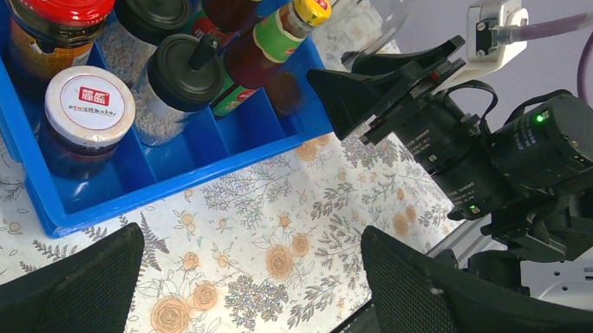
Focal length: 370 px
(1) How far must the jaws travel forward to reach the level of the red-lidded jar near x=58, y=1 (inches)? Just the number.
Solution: 6.1
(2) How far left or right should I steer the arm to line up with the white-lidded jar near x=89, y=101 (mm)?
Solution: 120 left
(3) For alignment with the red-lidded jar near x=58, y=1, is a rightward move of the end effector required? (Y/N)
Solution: N
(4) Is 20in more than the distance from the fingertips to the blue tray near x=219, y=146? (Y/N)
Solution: Y
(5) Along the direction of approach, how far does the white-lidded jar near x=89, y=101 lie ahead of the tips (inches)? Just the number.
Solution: 5.4
